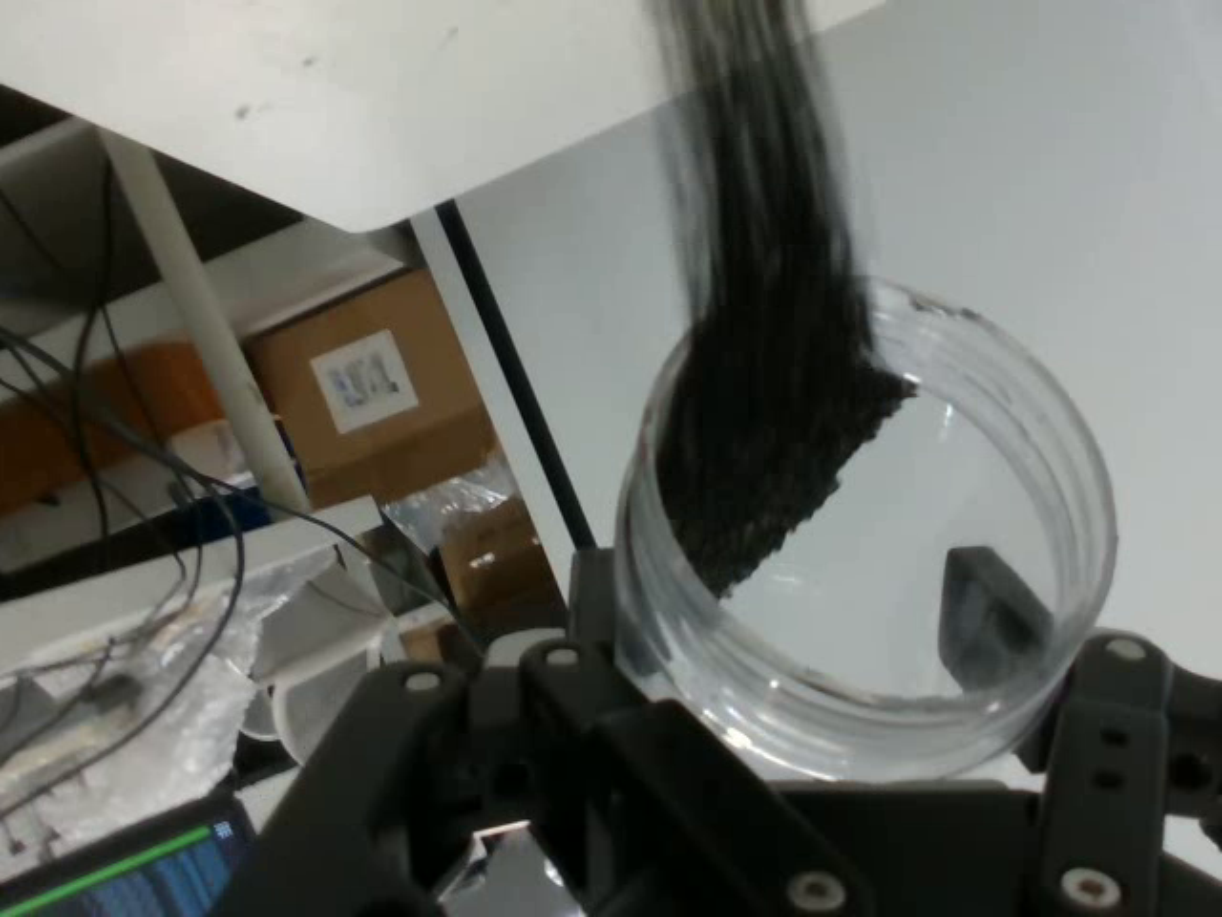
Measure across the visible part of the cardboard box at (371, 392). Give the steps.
Actual size ≈ 22.9 cm
Edge pixels: (336, 307), (413, 492)
Size in pixels = √((413 − 336)² + (492 − 307)²) = 200 px
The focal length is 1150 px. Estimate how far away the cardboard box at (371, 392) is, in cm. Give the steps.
Depth = focal length × actual size / size in pixels = 1150 × 22.9 / 200 = 131.7 cm
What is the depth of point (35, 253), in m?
1.344
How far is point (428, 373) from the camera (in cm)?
131.1
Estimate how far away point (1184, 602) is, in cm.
101.2
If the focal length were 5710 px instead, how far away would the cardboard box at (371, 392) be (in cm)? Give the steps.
Depth = focal length × actual size / size in pixels = 5710 × 22.9 / 200 = 653.8 cm
